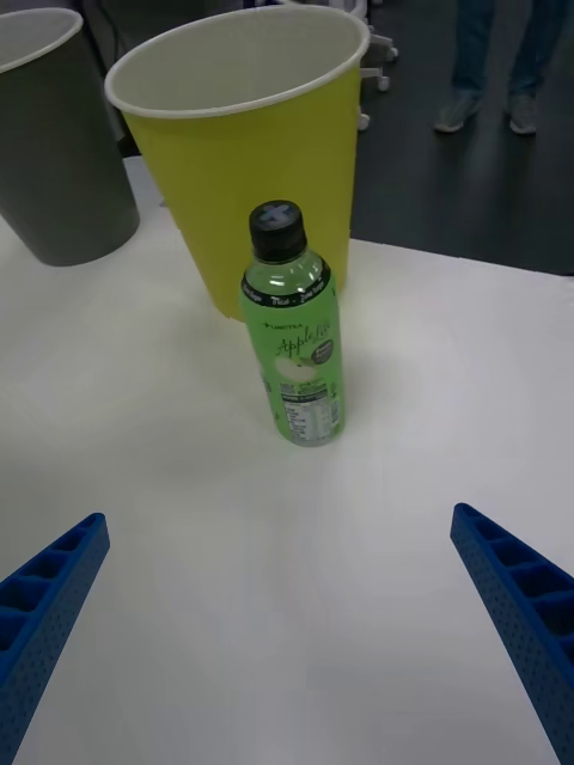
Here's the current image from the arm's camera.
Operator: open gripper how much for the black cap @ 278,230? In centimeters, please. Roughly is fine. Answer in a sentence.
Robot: That'd be about 3 centimeters.
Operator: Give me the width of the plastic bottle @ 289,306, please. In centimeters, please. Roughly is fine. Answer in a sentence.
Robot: I'd say 6 centimeters.
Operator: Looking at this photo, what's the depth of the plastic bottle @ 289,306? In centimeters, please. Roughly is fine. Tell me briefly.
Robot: Approximately 27 centimeters.
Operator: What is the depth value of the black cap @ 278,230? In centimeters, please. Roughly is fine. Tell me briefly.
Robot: About 25 centimeters.
